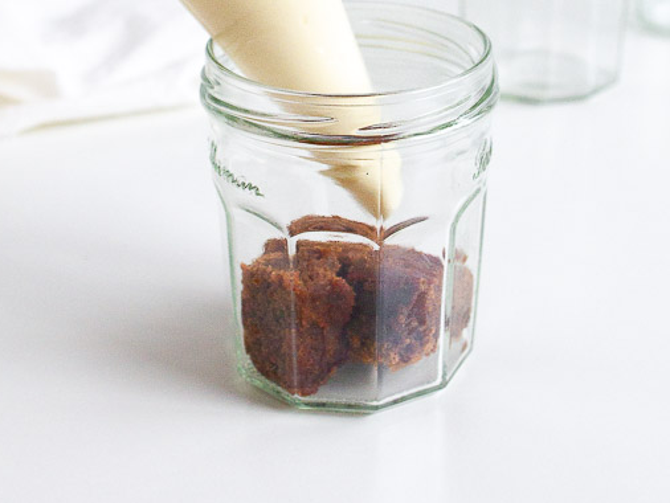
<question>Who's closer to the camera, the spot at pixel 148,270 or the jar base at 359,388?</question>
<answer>the jar base at 359,388</answer>
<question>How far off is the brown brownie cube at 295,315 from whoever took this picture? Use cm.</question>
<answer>about 50.4 cm</answer>
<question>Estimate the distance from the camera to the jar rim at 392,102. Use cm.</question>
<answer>about 49.4 cm</answer>
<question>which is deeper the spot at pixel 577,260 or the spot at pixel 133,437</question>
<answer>the spot at pixel 577,260</answer>
